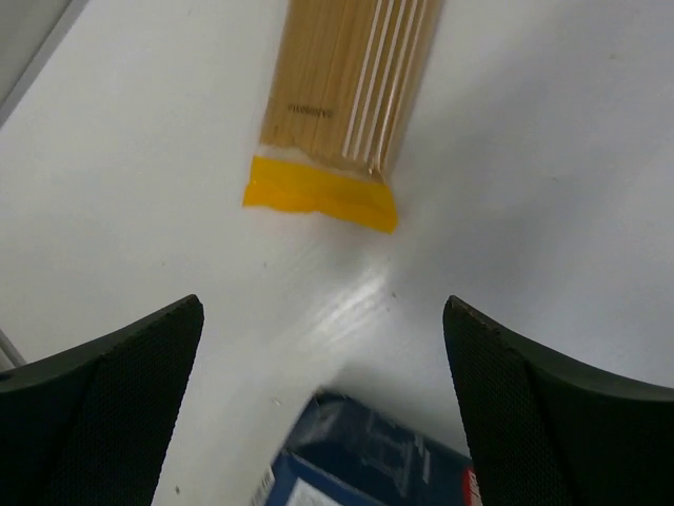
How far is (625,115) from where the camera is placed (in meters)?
0.20

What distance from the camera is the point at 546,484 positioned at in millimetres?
77

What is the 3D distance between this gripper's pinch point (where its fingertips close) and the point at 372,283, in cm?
9.8

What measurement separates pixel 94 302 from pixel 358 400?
7.83 inches

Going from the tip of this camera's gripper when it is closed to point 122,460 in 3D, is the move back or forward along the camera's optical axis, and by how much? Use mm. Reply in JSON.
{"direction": "back", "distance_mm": 52}

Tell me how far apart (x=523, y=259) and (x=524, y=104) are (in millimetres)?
81

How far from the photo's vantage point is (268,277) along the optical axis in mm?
259

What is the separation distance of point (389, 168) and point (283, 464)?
0.16 metres

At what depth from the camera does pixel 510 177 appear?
8.59 inches

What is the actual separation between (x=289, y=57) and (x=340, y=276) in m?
0.12

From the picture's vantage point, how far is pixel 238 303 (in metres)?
0.27

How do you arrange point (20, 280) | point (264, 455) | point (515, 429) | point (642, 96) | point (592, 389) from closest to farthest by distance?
point (592, 389) < point (515, 429) < point (642, 96) < point (264, 455) < point (20, 280)

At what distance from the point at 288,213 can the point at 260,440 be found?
152 millimetres

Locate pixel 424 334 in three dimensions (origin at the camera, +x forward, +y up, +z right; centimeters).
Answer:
(24.0, -4.5, 5.1)

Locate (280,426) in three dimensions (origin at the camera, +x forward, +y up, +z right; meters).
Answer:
(0.270, -0.111, -0.037)

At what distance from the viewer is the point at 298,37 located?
21.8 cm

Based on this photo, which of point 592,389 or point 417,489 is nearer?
point 592,389

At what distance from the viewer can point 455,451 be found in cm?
24.5

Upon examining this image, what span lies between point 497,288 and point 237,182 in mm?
165

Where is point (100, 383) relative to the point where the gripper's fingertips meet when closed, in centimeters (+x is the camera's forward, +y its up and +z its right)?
(-6.1, -1.1, -4.5)

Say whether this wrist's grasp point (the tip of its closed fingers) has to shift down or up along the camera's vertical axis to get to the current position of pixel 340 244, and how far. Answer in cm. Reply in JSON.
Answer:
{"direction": "up", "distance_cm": 2.4}

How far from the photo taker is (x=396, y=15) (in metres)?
0.20

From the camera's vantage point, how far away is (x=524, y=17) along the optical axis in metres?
0.21

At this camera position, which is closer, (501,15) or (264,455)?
(501,15)

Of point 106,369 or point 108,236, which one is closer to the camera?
point 106,369

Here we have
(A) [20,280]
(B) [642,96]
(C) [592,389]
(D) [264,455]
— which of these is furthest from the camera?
(A) [20,280]

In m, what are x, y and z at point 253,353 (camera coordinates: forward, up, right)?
(0.268, -0.063, -0.054)
